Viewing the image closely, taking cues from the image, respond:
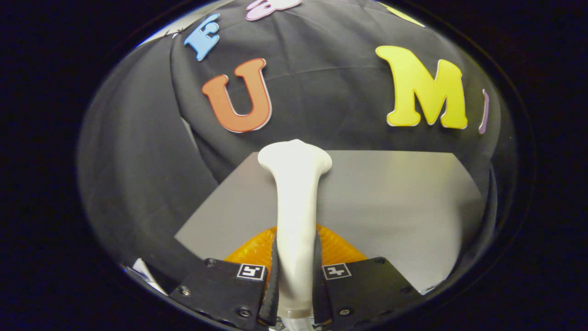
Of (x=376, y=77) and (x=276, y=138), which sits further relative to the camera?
(x=276, y=138)

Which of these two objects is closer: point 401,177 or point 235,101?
point 401,177

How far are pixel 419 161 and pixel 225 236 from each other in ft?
0.958

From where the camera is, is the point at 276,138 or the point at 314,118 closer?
the point at 314,118

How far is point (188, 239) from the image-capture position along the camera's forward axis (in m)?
0.131

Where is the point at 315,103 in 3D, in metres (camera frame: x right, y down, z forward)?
(0.051, -0.212, 0.388)

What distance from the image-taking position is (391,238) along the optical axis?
0.100 metres

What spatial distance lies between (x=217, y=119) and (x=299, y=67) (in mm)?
373

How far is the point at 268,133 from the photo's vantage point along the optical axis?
485 millimetres

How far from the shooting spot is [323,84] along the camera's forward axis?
13.63 inches

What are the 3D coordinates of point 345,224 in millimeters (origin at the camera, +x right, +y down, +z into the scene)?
(46, 63, 129)

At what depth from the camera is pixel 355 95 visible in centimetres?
34.9

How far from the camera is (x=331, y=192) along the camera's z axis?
16.7cm

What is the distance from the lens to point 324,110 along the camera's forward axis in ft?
1.305

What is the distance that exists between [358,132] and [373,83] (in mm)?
186

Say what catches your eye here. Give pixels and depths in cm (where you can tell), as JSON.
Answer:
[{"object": "cream-white garment steamer", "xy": [295, 202]}, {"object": "grey table", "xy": [229, 216], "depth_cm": 16.2}, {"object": "grey tabletop", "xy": [395, 207], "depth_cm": 12.7}, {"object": "black cloth wall", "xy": [321, 87], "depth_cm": 35.3}]

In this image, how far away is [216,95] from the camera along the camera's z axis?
0.413m

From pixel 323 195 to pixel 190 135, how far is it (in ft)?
2.126
